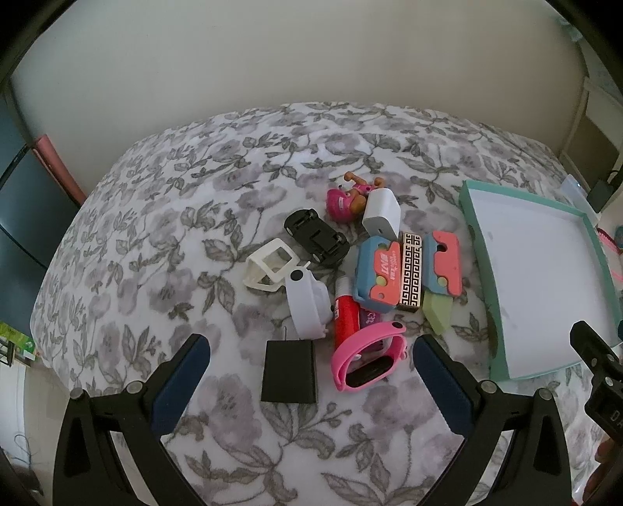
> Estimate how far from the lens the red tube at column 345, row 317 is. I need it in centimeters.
18.4
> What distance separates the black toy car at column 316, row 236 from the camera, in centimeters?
22.2
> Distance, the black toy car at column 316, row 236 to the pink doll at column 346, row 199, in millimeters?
50
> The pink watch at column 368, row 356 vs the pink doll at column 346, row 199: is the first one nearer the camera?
Yes.
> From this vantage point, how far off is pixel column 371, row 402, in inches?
6.5
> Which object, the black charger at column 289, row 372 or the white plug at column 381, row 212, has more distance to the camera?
white plug
